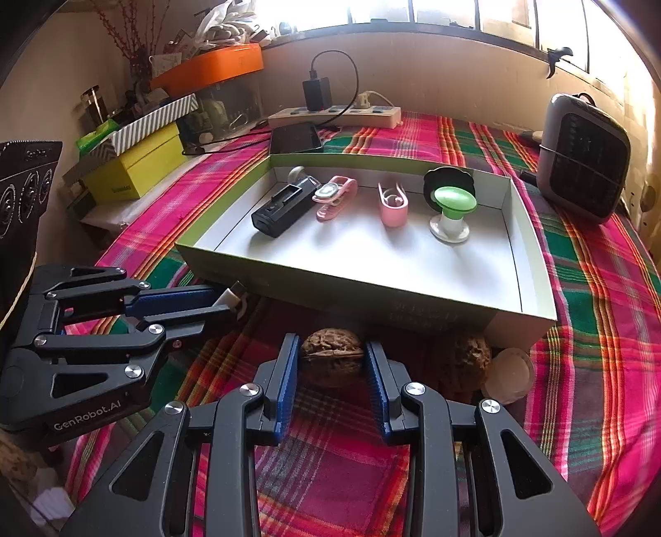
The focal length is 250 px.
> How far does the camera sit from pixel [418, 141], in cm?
31.7 centimeters
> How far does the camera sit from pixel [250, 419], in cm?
6.8 centimeters
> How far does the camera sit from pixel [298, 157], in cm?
23.6 centimeters
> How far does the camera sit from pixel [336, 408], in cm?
11.4 centimeters
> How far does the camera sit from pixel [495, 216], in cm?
18.7 centimeters
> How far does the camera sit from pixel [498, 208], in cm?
19.4 centimeters
